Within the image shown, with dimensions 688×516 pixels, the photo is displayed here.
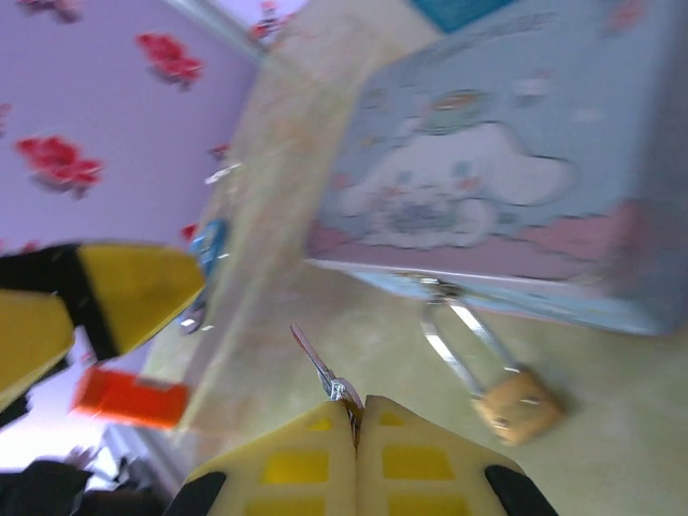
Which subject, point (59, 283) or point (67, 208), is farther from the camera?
point (67, 208)

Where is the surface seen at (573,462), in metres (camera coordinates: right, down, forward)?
(0.093, 0.084, 0.171)

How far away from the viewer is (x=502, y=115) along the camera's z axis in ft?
0.552

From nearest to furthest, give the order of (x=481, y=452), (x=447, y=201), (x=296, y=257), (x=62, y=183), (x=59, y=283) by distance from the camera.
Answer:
(x=481, y=452), (x=447, y=201), (x=59, y=283), (x=296, y=257), (x=62, y=183)

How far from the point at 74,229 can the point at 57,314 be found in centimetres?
68.0

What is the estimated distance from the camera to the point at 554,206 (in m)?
0.136

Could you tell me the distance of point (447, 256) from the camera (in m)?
0.163

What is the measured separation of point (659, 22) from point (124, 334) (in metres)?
0.247

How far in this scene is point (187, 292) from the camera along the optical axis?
19.7 centimetres

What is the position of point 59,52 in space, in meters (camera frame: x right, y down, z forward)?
(-0.466, -0.335, 0.671)

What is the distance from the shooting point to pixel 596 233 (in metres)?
0.122

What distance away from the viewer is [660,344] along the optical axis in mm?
162

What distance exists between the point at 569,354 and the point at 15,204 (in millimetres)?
763

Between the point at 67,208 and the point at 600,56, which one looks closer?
the point at 600,56

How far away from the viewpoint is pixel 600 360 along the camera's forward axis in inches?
6.95

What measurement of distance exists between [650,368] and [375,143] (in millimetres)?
165

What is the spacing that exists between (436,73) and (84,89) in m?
0.706

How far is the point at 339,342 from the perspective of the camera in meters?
0.315

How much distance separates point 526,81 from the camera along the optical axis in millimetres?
165

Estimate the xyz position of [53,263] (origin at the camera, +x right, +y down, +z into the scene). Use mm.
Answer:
(-143, 2, 202)

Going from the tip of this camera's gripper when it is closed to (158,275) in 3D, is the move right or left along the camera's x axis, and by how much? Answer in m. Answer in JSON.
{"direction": "left", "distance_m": 0.090}

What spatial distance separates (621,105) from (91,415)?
512mm

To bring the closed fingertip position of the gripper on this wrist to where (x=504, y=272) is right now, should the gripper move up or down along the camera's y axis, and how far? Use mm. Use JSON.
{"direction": "up", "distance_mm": 32}

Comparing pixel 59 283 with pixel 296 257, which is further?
pixel 296 257

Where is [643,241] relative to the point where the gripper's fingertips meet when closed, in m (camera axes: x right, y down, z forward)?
(0.086, -0.042, 0.029)

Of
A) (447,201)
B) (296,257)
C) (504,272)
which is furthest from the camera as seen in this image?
(296,257)

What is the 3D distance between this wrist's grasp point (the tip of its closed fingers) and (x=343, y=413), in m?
0.012
